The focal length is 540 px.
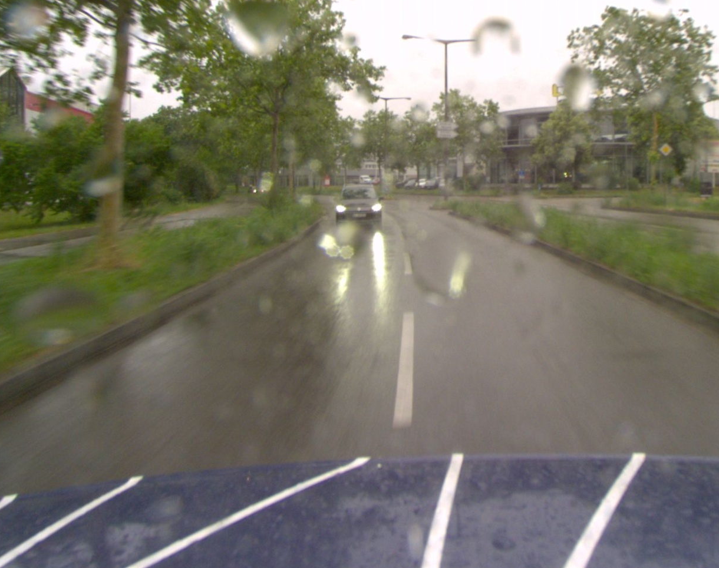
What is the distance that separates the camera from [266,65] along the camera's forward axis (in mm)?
20366

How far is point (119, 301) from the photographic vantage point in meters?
8.15

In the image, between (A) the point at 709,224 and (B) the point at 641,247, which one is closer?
(B) the point at 641,247

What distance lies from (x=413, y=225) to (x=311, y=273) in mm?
10182

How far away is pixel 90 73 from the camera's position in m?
12.2

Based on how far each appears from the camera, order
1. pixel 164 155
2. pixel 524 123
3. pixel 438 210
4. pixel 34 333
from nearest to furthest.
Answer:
pixel 34 333
pixel 164 155
pixel 438 210
pixel 524 123

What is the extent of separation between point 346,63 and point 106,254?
16.2m

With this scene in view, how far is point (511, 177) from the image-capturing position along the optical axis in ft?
228

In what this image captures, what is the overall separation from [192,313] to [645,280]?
631cm

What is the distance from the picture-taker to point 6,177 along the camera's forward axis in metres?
22.9

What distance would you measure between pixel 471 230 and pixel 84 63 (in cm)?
1193

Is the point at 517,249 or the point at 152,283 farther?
the point at 517,249

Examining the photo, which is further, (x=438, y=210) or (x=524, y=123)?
(x=524, y=123)

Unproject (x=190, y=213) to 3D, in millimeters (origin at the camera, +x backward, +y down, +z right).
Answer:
(-31390, -4032, -8916)

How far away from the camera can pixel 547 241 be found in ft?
39.3

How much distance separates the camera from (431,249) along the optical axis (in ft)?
43.5

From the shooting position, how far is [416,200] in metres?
45.0

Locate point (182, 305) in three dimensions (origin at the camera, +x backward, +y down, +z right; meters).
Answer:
(-8.11, 0.23, -2.31)

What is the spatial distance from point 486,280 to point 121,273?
6082 millimetres

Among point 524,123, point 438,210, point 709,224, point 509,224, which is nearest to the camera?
point 509,224

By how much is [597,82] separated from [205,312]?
73.0 ft

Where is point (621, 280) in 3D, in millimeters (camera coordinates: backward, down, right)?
(-7328, -10, 3813)

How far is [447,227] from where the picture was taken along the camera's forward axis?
63.5 feet
